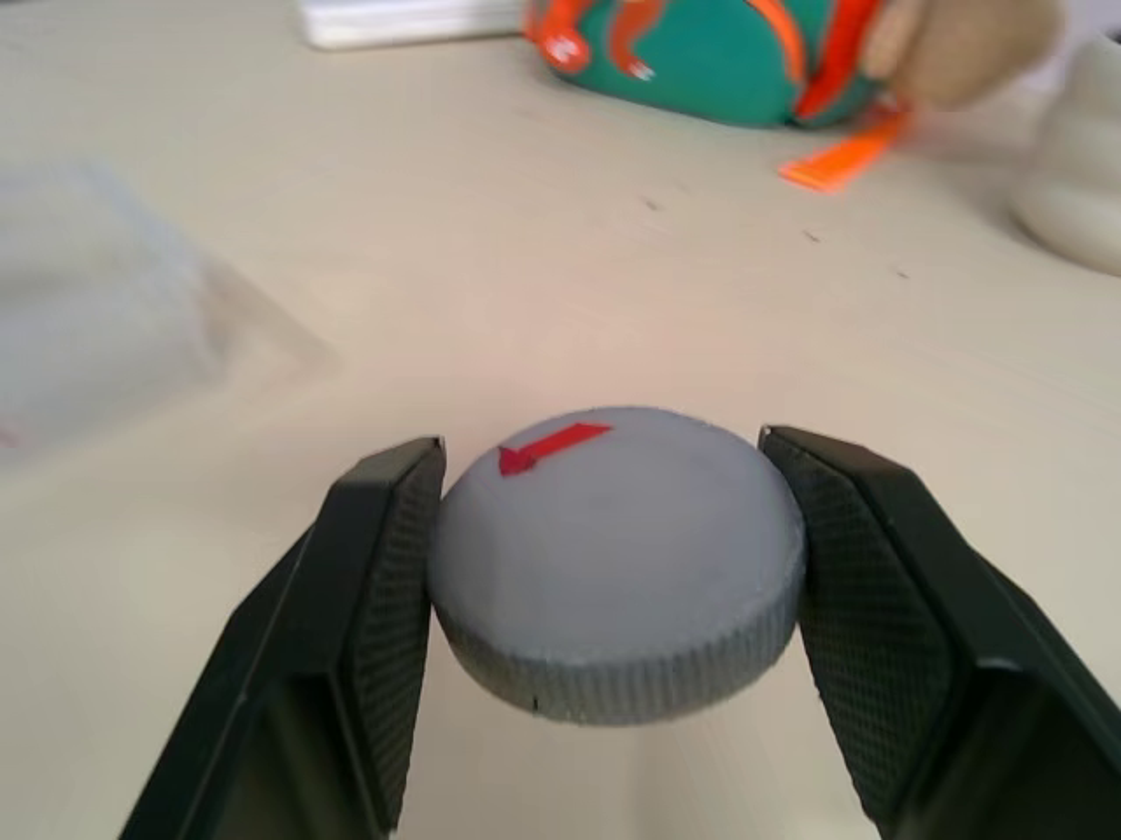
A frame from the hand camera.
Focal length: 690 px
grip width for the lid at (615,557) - 0.044 m
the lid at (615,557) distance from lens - 0.078 m
